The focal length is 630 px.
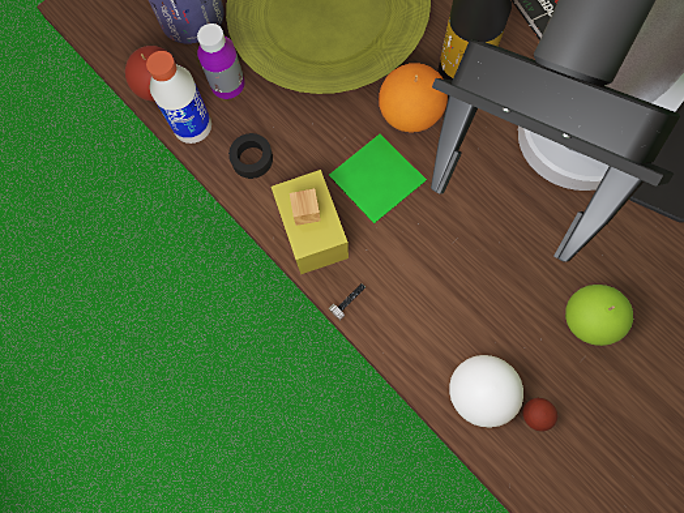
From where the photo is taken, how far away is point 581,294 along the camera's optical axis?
67.7cm

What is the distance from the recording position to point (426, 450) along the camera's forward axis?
148.2 cm

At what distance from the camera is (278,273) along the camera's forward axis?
160.7 cm

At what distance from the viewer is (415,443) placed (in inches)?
58.55

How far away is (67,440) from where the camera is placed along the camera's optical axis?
149.9 cm

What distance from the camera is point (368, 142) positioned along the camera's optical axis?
30.63 inches

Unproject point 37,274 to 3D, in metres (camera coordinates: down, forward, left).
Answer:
(0.049, 1.620, 0.817)

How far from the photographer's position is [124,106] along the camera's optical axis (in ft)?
5.760

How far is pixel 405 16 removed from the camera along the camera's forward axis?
817 mm

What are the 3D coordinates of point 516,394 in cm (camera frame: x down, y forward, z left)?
(13.4, 63.3, -16.8)

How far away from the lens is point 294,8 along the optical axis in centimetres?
83.4

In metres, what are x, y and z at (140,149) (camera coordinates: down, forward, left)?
(-0.301, 1.716, 0.565)
